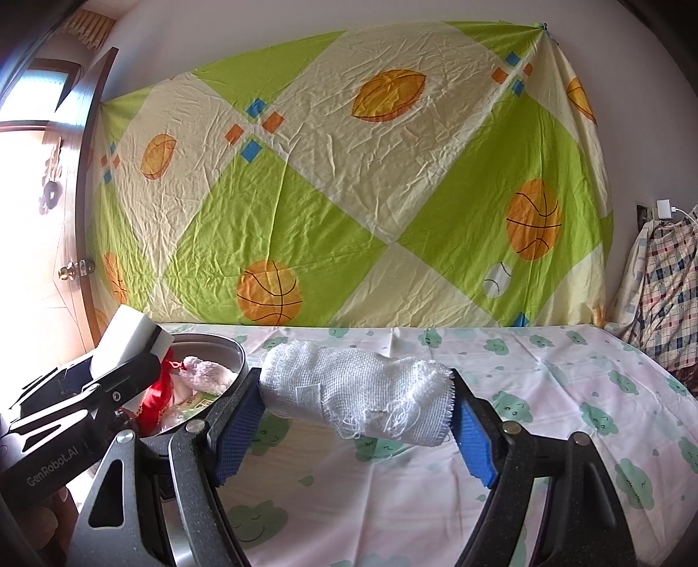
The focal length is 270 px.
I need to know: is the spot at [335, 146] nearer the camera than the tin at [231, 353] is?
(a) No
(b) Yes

(a)

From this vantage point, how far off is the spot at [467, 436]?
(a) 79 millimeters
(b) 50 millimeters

(a)

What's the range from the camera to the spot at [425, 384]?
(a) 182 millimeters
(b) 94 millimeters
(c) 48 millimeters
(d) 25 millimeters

(b)

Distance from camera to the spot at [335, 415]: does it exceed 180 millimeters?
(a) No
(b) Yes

(a)

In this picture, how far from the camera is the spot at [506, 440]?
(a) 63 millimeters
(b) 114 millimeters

(a)

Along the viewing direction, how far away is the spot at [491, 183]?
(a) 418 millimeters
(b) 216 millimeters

(a)

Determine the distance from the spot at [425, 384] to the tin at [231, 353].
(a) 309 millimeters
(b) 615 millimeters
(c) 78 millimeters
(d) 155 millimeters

(a)

